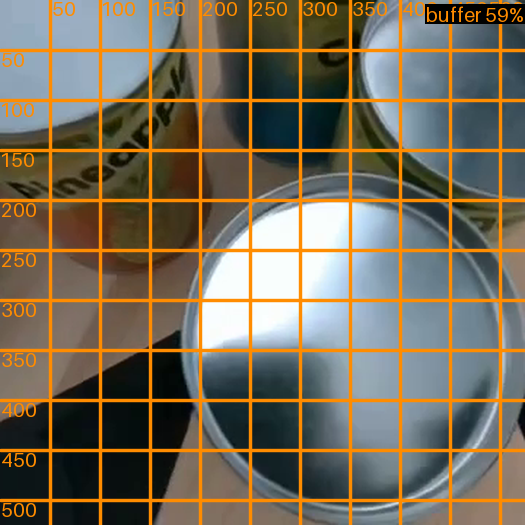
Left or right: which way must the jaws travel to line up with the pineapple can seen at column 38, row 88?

I'd say left.

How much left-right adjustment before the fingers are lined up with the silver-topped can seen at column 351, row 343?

Maybe 0.3 cm left.

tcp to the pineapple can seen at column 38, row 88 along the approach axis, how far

1.2 cm or so.

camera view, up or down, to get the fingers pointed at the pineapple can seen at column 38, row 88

Camera frame says up.

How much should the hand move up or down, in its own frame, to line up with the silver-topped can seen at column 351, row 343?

1.0 cm up relative to the gripper axis.

